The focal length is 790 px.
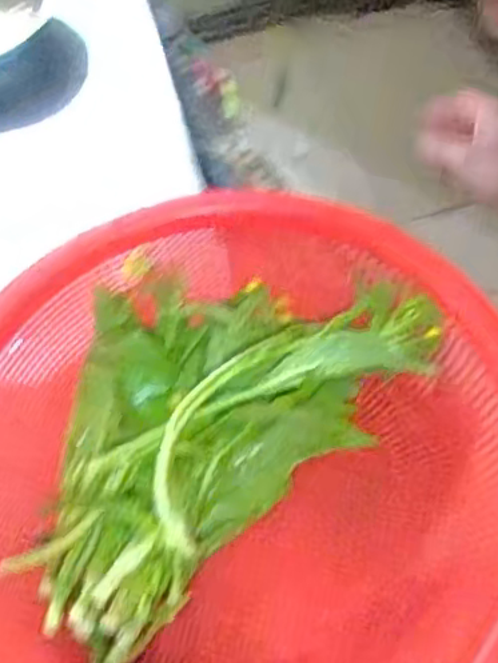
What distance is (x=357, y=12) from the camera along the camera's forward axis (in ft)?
6.875

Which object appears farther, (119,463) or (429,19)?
(429,19)

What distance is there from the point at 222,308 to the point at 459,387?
0.591 feet

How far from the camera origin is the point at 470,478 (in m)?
0.524

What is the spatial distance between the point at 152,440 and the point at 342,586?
6.65 inches

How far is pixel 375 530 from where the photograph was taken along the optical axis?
569 mm

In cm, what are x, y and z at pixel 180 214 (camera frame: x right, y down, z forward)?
(-4.8, -8.3, 55.2)

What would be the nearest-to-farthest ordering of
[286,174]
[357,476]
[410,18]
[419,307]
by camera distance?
[419,307] → [357,476] → [286,174] → [410,18]

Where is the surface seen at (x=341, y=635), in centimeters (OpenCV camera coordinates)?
(6.3, 20.6, 54.5)

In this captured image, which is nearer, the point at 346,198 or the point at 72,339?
the point at 72,339

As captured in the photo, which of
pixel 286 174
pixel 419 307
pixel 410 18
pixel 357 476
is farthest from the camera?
pixel 410 18

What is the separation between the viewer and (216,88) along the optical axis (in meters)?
1.442

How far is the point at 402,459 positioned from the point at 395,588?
0.088 m

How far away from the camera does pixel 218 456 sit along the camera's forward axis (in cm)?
56.8

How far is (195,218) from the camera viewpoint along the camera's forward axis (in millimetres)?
554

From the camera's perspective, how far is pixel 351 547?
0.574 m

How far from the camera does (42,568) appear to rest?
20.60 inches

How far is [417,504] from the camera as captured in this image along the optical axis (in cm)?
55.3

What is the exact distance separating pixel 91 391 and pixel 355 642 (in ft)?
0.805

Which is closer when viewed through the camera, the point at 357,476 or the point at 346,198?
the point at 357,476

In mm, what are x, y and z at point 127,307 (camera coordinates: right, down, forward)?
(-88, -18, 573)

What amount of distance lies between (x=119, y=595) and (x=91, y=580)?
0.028 m

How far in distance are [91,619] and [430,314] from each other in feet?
0.946
